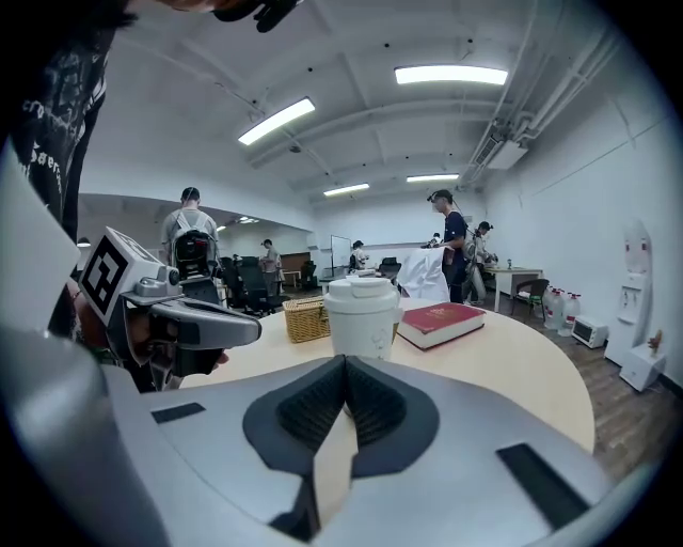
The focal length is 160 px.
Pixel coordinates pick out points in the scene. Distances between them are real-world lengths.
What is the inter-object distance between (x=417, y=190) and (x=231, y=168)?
5.192m

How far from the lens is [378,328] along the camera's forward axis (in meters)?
0.165

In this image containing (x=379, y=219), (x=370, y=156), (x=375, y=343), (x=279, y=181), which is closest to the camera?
(x=375, y=343)

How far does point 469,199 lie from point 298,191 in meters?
5.404

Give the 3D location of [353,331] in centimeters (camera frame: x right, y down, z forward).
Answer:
(0.9, 6.1, 16.9)

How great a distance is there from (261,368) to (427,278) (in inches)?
42.70

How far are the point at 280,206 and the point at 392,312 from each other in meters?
4.937

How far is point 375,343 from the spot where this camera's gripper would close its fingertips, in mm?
76

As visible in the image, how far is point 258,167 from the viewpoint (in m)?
3.170

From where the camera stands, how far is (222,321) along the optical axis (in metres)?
0.116

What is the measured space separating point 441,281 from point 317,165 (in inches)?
164.36

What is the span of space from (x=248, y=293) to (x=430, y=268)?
230.0cm

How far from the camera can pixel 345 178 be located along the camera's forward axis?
422.3cm

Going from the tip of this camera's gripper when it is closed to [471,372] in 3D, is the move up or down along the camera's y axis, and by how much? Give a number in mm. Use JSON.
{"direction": "down", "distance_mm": 140}

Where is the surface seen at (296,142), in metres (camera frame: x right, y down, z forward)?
(-0.911, -2.474, 2.422)

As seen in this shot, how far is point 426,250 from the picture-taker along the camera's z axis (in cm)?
124.9

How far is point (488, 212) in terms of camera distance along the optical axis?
3707 millimetres

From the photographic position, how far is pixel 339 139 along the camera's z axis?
9.186ft

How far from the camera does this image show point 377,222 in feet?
16.480

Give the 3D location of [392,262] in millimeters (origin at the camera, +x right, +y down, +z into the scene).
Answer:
(1008, -288, 3365)

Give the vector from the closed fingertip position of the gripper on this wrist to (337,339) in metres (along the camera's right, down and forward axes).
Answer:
(-0.002, 0.024, 0.082)

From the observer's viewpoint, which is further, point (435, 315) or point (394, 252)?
point (394, 252)

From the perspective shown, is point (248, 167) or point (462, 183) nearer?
point (248, 167)

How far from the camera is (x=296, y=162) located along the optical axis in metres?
3.493

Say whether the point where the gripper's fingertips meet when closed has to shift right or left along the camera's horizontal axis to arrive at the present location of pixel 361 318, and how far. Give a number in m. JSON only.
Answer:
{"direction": "right", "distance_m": 0.024}

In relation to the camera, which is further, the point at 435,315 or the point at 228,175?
the point at 228,175

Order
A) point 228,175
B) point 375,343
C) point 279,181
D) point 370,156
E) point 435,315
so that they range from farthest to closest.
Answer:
point 279,181 > point 370,156 > point 228,175 > point 435,315 > point 375,343
